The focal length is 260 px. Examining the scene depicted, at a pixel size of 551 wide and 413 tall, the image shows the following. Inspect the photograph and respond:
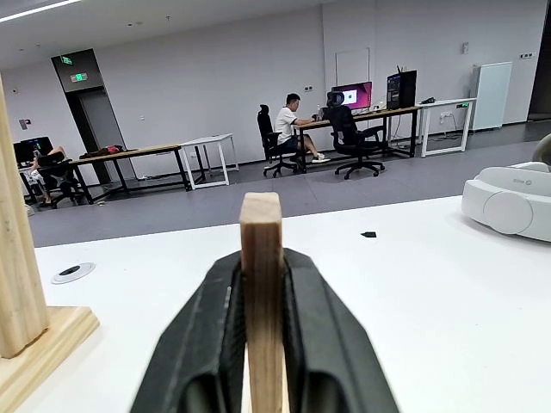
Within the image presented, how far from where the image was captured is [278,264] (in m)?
0.08

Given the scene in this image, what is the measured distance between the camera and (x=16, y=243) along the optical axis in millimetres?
197

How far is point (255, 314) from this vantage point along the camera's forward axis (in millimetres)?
83

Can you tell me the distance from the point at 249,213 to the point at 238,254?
0.050ft

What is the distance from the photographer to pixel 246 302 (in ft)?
0.27

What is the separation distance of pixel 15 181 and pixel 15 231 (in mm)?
37

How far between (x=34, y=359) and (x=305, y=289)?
252 mm

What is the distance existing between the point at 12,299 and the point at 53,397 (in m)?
0.08

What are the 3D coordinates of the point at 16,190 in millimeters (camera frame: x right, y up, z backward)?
(-193, 30, -196)

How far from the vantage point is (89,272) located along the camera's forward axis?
0.38 metres

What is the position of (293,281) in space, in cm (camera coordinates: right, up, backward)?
(0.6, -1.4, -7.2)

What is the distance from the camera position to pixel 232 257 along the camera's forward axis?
0.09 meters

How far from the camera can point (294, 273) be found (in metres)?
0.07

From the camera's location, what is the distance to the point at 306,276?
7.4 cm

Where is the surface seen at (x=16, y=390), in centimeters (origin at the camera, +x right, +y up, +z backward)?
(-18.6, -11.8, -18.4)

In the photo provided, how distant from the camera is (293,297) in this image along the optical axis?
0.222 feet

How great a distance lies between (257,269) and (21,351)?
9.91 inches
